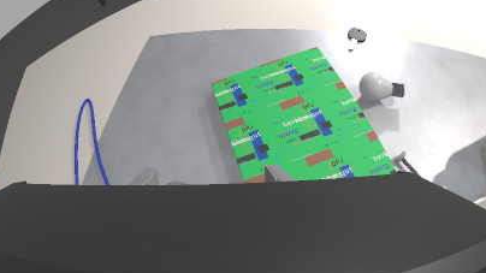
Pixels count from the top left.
Moving straight along its axis, the tool tip reaches the level of the point at x=66, y=131 after 242 mm.
In the gripper's forward direction, the gap from the tips to the key measures 183 mm.
The up/down move of the end effector in its own frame that lines it up with the book is 24 mm up.
With respect to the fingers, the key is located on the right.
Getting the fingertips onto the bulb requires moving 181 mm to the right, 66 mm up and 95 mm forward.
To land the fingertips on the point at x=249, y=36, translate the gripper 58 mm to the right, 139 mm up and 242 mm forward.
The side offset from the fingertips to the book works out to 92 mm to the right.
